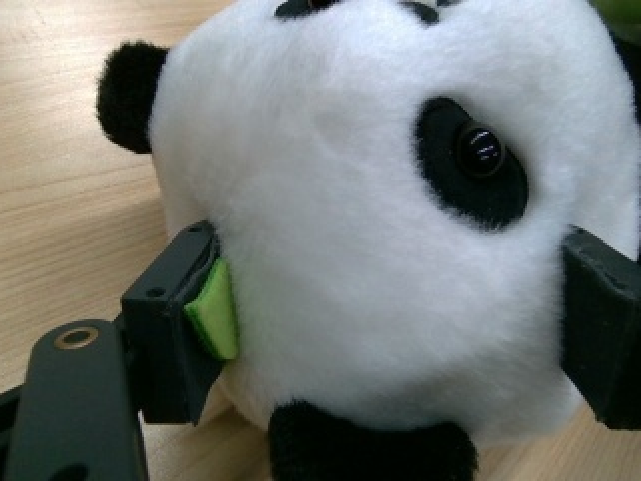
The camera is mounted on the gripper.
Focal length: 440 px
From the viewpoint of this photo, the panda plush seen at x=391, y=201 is eight centimetres away.
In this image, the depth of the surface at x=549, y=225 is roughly eight centimetres.
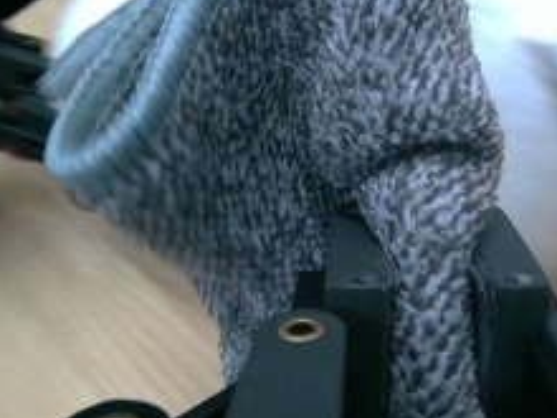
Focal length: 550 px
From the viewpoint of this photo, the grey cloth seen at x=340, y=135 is nine centimetres away.
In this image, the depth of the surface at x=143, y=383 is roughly twenty-four centimetres.
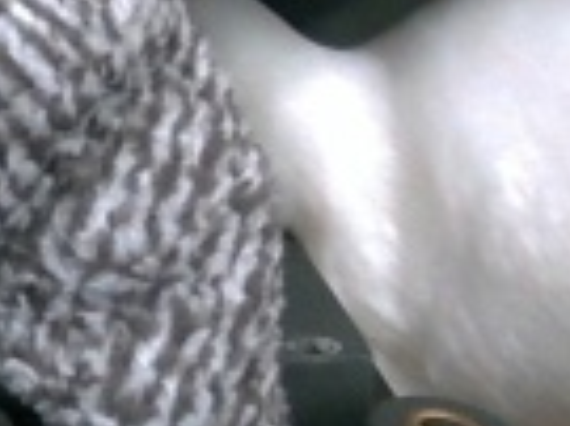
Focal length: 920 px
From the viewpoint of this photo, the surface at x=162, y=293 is seven centimetres away.
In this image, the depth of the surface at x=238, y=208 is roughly eight centimetres.
